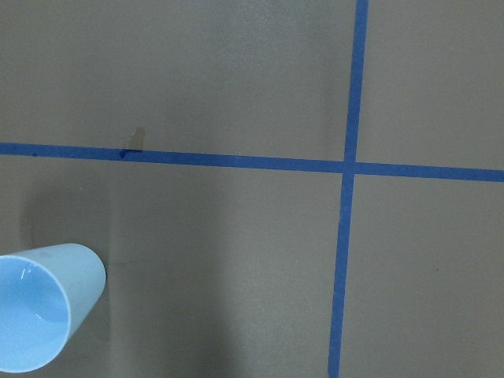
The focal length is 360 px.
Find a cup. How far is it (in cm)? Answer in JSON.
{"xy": [39, 314], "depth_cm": 29.3}
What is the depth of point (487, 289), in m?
0.31
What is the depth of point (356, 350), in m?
0.32
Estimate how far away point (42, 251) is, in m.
0.25
